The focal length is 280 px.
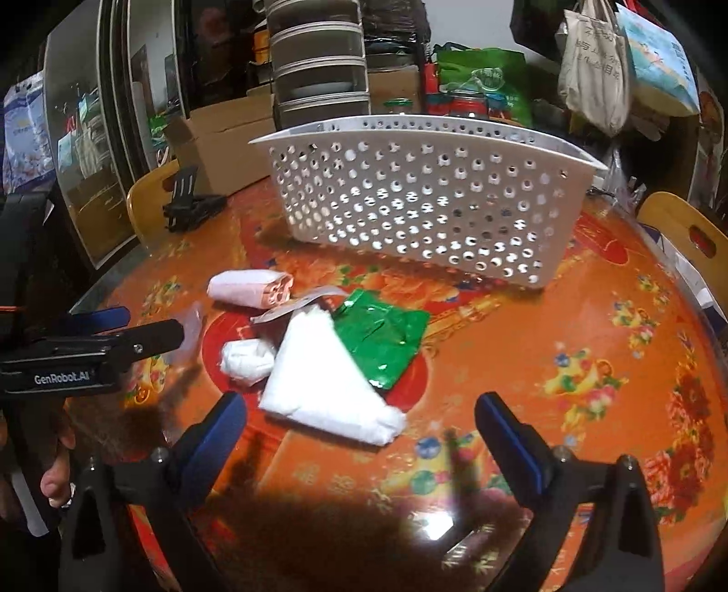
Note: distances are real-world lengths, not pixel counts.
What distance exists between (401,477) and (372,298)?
12.6 cm

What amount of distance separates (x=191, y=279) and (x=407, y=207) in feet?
0.81

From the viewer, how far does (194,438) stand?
7.3cm

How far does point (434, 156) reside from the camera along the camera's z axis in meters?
0.16

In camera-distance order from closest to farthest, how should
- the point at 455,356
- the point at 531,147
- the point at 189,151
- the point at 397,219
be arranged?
the point at 531,147, the point at 455,356, the point at 397,219, the point at 189,151

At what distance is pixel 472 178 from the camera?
0.16 metres

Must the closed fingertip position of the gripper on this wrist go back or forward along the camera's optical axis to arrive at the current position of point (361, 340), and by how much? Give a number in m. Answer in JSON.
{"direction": "forward", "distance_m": 0.042}

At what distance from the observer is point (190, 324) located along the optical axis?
7.99 inches

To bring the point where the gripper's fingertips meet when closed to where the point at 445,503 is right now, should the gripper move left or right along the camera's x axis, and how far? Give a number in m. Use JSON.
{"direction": "right", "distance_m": 0.041}

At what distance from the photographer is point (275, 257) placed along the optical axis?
28.8 centimetres

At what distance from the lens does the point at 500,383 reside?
15.7 centimetres

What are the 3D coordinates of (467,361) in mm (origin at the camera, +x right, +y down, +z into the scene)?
(70, 32, 173)

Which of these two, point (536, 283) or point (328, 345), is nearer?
point (328, 345)

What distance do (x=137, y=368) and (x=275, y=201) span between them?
1.118 feet

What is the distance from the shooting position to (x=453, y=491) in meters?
0.12

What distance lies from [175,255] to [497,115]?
3.684ft

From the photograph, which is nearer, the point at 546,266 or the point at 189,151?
the point at 546,266

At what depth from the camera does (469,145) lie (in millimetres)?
143

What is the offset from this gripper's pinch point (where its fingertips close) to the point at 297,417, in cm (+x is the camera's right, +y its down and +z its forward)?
(-3.3, 1.6, 0.1)

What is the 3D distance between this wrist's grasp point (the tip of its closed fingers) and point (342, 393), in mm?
13

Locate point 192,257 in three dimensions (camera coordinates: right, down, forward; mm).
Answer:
(-226, -73, 319)

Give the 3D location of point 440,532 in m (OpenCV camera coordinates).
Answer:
(0.038, 0.106, 0.100)

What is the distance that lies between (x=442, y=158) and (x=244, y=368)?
18.3cm

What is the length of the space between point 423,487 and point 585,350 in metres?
0.16

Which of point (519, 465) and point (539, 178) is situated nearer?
point (519, 465)

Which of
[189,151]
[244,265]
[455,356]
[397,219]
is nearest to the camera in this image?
[455,356]

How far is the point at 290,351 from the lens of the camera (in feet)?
0.51
